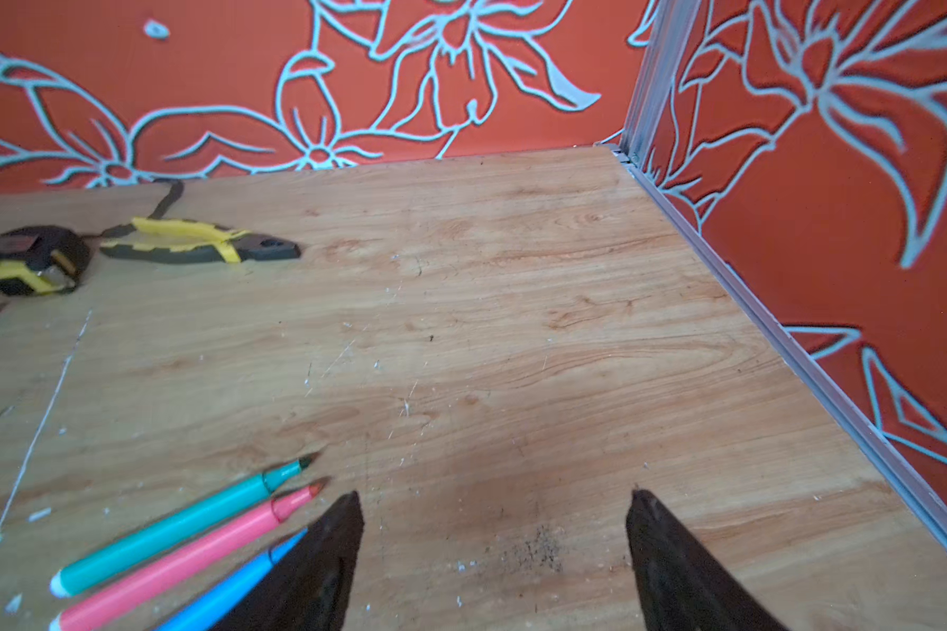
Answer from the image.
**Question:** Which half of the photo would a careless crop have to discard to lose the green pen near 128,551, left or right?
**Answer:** left

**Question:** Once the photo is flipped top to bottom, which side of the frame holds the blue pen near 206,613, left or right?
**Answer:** left

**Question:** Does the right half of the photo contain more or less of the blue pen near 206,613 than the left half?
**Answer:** less

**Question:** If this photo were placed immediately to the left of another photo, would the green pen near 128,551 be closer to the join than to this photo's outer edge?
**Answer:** no

